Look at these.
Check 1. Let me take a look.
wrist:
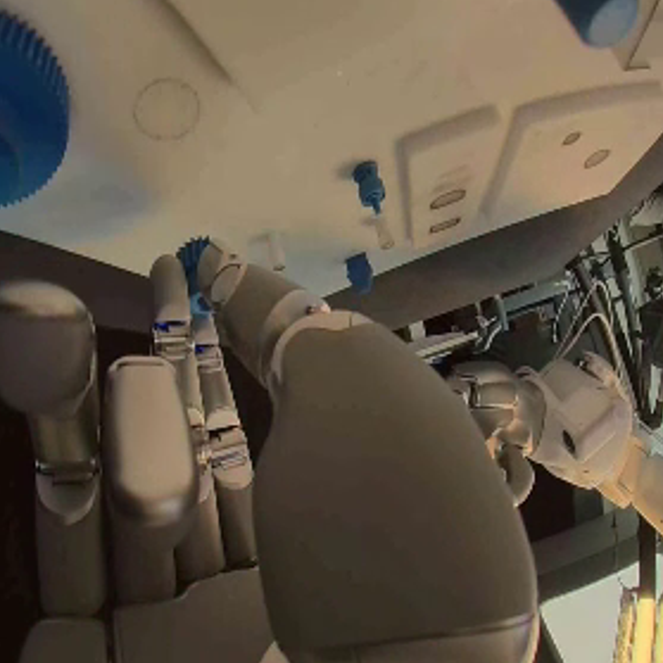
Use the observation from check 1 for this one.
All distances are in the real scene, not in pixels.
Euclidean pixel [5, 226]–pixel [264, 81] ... 12.0 centimetres
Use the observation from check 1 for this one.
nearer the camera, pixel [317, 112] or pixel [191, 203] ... pixel [317, 112]
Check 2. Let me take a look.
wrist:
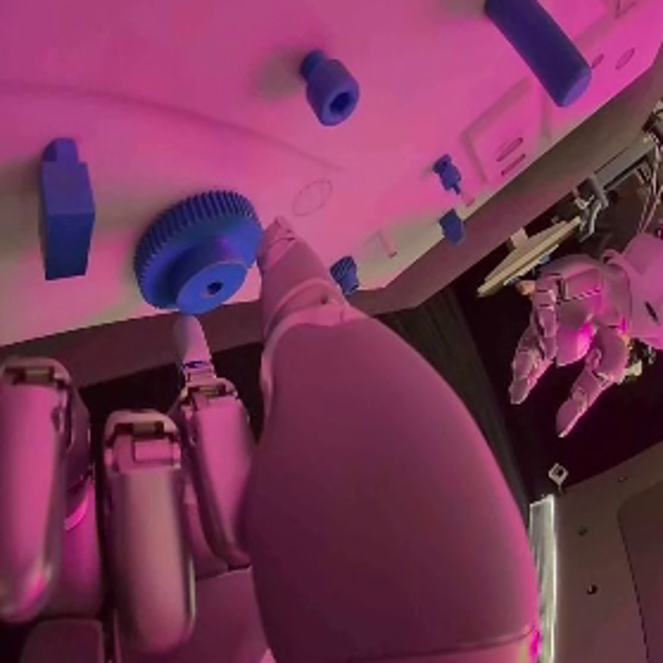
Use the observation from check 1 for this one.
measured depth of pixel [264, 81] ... 9.5 centimetres
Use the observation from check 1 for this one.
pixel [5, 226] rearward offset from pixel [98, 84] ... 2.0 centimetres
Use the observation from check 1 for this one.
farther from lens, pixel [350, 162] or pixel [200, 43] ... pixel [350, 162]
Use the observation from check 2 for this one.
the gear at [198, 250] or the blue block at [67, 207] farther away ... the gear
